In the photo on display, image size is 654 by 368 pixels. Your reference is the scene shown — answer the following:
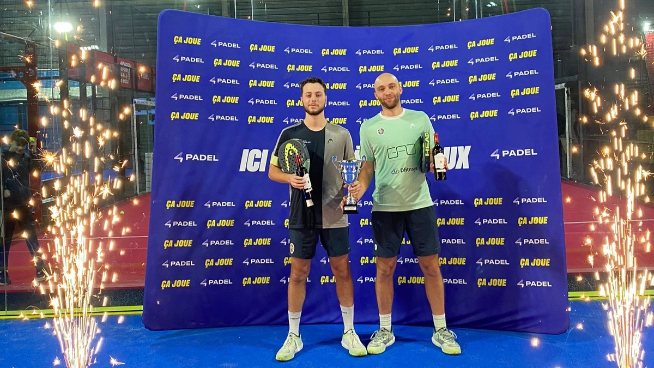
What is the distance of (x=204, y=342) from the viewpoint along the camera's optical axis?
11.5 feet

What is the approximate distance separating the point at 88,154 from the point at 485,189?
457cm

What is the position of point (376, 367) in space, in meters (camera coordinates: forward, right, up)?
(3.04, 0.30, -1.10)

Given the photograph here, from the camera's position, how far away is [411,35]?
12.6 ft

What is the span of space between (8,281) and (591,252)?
5.90 m

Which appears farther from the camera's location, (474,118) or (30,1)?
(30,1)

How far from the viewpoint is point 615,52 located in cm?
624

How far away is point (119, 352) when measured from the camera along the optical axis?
10.9ft

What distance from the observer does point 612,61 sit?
6.29 metres

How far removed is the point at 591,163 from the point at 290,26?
4.39m

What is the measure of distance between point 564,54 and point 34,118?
5.75 meters

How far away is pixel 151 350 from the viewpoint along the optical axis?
3.37 meters

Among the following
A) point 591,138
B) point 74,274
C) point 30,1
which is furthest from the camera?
point 591,138

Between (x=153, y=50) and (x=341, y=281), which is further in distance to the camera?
(x=153, y=50)

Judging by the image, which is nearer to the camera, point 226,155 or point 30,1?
point 226,155

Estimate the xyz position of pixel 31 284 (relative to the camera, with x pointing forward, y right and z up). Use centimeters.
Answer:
(489, -286, -97)

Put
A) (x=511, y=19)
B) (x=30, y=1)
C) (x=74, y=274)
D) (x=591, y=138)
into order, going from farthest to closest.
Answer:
(x=591, y=138) → (x=30, y=1) → (x=511, y=19) → (x=74, y=274)

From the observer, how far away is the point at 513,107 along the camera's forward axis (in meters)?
3.61

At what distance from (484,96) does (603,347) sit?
1.85m

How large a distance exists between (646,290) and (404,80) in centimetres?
287

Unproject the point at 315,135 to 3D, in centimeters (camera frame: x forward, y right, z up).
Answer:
(323, -8, 31)

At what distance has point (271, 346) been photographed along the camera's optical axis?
341 cm

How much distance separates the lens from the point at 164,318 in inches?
145
